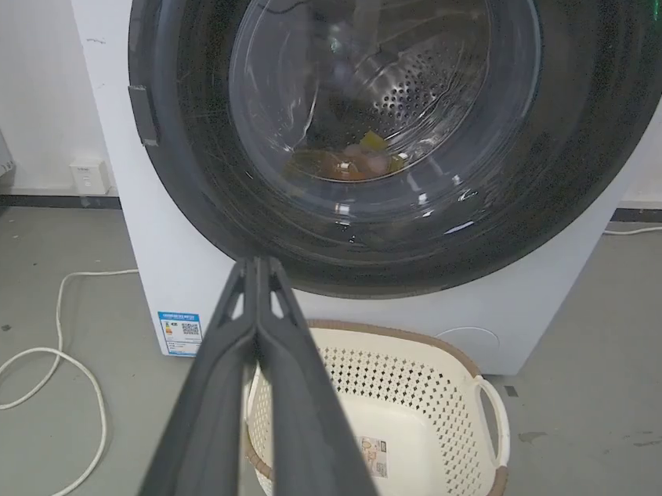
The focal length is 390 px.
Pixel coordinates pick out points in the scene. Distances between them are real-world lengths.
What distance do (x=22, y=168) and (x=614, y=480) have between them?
151.2cm

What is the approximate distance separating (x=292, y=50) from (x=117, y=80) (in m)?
0.19

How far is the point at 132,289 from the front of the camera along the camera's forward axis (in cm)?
81.9

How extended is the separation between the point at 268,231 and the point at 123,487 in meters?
0.43

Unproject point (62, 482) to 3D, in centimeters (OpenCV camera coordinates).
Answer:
(-38.9, 34.7, 49.6)

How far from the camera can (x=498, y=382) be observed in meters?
0.72

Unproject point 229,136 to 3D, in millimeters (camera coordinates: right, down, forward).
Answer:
(-116, -128, 427)

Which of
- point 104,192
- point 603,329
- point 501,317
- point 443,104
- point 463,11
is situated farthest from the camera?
point 104,192

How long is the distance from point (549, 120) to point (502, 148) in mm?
50

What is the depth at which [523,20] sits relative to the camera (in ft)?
1.26

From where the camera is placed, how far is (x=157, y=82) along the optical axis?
0.36m

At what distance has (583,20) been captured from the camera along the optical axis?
1.168 feet

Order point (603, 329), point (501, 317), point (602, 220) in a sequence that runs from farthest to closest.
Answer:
1. point (603, 329)
2. point (501, 317)
3. point (602, 220)

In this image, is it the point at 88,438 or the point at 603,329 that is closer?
the point at 88,438

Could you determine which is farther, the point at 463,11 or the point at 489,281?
the point at 489,281

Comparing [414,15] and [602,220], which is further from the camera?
[602,220]

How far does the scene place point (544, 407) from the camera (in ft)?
2.27

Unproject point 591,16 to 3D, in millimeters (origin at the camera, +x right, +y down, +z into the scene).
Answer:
(221, -198, 353)

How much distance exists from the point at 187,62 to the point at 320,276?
0.29 m

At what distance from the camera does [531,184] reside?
438 millimetres

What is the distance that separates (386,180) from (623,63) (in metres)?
0.24

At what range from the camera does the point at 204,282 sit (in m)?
0.55

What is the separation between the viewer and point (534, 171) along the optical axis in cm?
43.2
